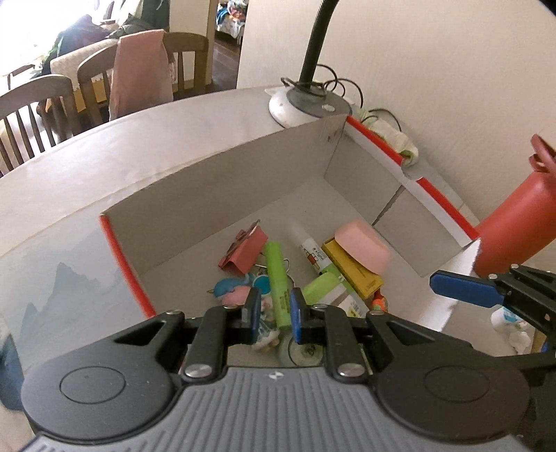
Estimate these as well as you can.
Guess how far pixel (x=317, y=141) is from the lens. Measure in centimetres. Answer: 27.8 centimetres.
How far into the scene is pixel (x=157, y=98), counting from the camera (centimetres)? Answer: 73.6 centimetres.
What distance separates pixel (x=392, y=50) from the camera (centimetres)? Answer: 42.8 centimetres.
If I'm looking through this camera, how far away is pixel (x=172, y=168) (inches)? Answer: 12.7 inches.
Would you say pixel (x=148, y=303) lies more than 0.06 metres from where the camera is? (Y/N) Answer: Y.
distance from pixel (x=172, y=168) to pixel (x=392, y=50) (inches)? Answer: 20.4 inches.
